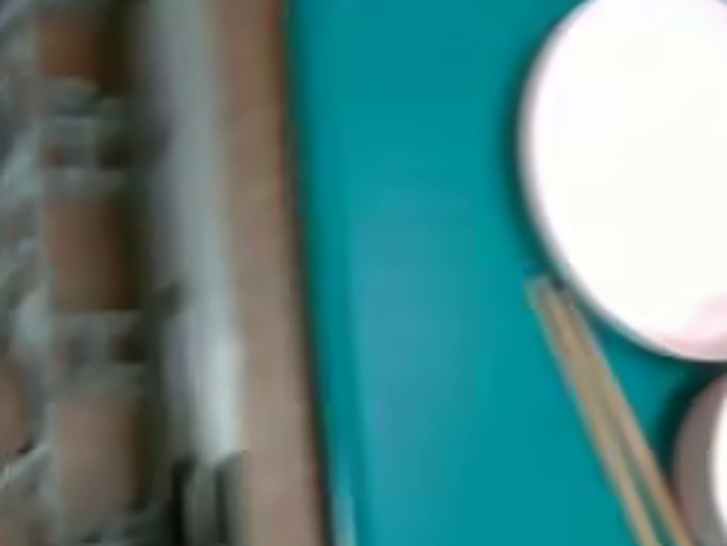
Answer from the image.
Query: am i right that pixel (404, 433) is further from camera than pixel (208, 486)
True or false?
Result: True.
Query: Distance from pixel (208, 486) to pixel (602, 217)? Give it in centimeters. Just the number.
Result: 24.4
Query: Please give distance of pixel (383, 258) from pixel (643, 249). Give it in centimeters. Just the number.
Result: 13.0
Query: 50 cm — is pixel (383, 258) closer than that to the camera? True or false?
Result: True.
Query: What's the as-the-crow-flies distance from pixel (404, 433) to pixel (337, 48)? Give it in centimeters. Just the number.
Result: 16.6
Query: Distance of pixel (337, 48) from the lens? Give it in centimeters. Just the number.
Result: 42.0
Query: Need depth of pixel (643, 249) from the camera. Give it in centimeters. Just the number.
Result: 44.5
